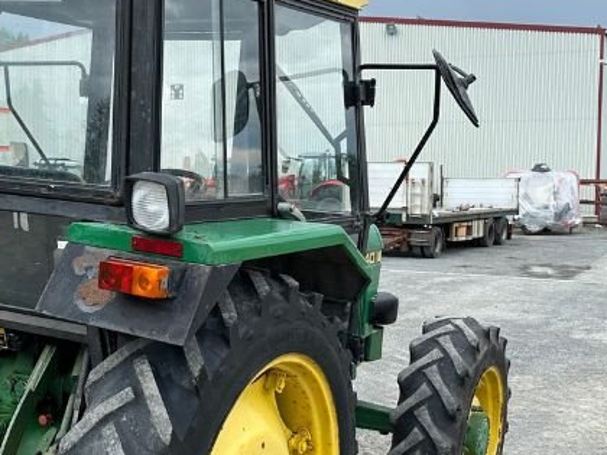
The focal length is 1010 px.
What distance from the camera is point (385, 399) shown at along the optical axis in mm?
7715

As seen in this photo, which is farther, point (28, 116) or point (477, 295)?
point (477, 295)

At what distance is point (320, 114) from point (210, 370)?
1677mm

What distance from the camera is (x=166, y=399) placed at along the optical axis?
278 centimetres

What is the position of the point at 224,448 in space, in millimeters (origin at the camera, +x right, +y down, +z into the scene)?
(-239, 667, 3050)

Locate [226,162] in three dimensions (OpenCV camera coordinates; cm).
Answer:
(-27, -22, 347)

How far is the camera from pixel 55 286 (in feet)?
9.31

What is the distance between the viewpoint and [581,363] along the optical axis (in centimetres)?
967

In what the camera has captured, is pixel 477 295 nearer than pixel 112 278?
No

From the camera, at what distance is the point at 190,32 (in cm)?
329

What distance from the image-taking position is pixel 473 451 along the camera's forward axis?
480 cm

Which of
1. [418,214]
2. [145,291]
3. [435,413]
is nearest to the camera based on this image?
[145,291]

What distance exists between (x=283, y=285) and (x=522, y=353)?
280 inches

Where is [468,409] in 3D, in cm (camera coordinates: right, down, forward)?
(72, 81, 468)

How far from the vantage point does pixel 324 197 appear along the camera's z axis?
169 inches

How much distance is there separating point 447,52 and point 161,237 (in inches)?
1182

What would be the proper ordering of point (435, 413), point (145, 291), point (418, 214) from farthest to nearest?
1. point (418, 214)
2. point (435, 413)
3. point (145, 291)

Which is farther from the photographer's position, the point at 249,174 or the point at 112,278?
the point at 249,174

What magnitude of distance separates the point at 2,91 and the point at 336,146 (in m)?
1.59

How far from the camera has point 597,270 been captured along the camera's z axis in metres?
17.3

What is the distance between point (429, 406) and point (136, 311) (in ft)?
6.88

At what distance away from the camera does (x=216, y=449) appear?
301cm

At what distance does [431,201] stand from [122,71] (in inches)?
643
